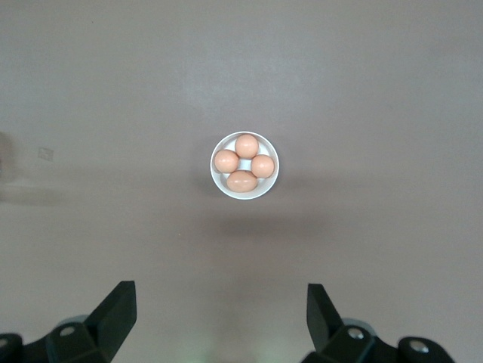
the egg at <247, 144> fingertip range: 35.5 cm
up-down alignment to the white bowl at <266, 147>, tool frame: 8.0 cm up
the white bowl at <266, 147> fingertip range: 38.3 cm
